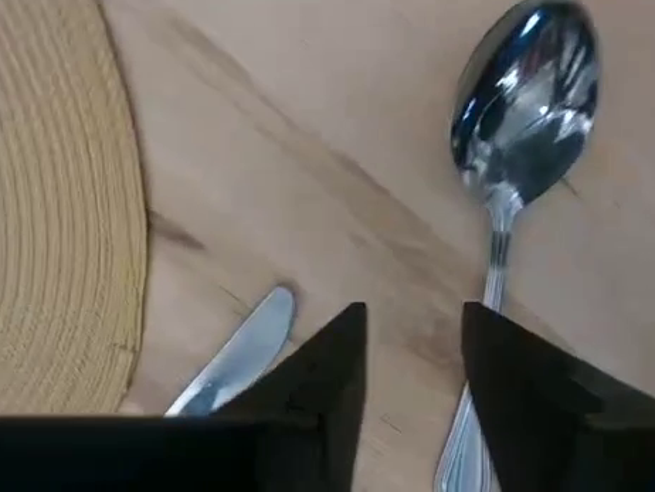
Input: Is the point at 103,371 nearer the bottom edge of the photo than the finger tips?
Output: Yes.
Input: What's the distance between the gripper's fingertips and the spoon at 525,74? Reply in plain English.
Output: The spoon at 525,74 sits 6.7cm from the gripper's fingertips.
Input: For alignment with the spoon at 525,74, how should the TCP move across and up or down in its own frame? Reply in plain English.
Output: Shift 2.8cm right and 5.5cm up.
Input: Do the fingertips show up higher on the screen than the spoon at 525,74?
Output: No.
